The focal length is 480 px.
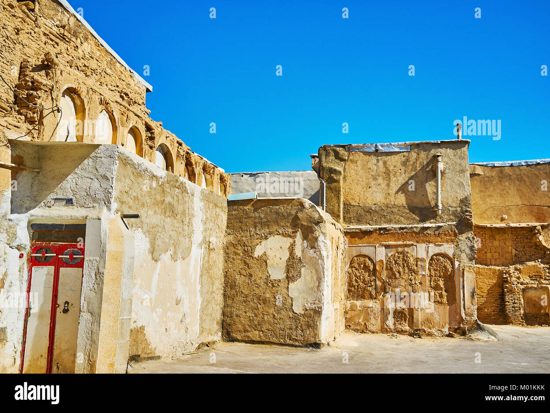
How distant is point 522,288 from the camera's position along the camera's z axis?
18.3 metres

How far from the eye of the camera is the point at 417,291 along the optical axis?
1370 cm

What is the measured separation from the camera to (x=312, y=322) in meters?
9.75

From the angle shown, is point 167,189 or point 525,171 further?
point 525,171

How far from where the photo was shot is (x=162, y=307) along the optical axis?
25.2 ft

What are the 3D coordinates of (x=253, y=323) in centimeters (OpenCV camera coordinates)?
(-44, 240, 990)

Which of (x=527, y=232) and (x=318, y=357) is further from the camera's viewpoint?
(x=527, y=232)

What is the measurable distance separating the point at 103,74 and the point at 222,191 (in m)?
8.60

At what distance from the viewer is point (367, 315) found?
1385cm

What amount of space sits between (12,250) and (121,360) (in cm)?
202

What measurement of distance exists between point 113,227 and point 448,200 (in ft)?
35.7

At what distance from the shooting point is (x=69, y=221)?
6378mm

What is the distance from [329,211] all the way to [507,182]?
11.3 meters

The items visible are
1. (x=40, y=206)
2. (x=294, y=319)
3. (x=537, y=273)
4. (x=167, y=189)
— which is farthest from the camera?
(x=537, y=273)

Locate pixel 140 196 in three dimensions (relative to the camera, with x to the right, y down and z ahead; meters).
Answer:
(-1.99, -0.14, 7.14)

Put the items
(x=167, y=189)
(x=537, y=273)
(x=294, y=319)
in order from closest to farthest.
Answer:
(x=167, y=189) → (x=294, y=319) → (x=537, y=273)

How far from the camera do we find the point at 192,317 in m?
8.77

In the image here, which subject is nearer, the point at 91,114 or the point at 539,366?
the point at 539,366

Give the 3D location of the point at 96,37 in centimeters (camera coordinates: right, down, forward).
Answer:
(-427, -402, 1153)

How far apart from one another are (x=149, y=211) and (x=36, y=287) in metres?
1.86

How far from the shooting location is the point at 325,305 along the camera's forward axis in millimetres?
10045

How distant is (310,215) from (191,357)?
376cm
